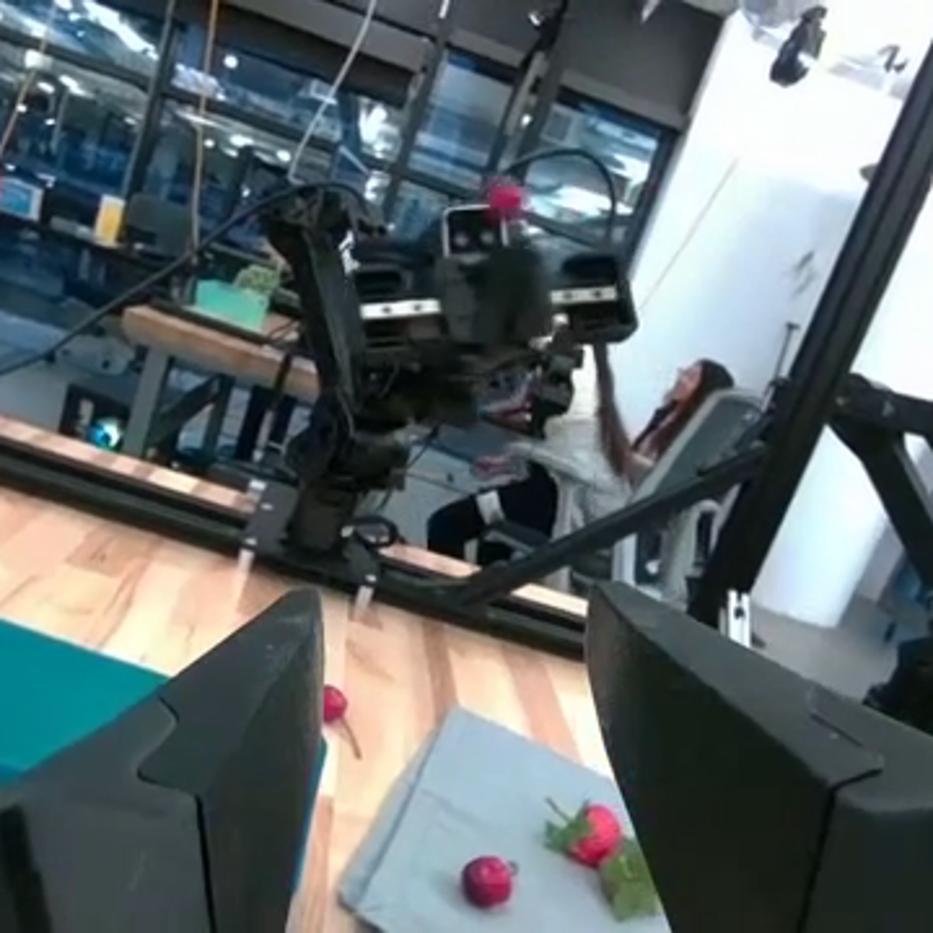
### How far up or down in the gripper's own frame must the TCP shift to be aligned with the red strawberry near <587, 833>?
Down 11.5 inches.

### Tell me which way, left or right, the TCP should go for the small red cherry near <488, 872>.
Right.

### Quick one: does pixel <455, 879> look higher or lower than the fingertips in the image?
Lower.

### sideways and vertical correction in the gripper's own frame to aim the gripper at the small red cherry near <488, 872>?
Right 1.7 inches, down 10.4 inches.

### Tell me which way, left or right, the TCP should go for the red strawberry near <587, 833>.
Right.

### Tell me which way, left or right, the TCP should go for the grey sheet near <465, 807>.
Right.

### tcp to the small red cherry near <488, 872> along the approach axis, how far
8.6 inches.

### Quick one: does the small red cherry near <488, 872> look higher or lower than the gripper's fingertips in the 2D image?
Lower.

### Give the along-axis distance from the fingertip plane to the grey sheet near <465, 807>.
11.4 inches.

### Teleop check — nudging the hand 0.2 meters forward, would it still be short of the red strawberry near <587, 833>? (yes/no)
Yes.

